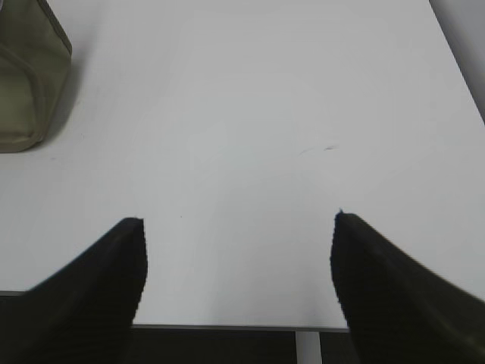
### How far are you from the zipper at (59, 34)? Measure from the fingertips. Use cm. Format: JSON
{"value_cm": 37.0}

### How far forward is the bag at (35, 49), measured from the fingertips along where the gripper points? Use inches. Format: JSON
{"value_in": 11.2}

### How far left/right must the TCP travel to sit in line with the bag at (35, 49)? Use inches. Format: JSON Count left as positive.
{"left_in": 7.6}

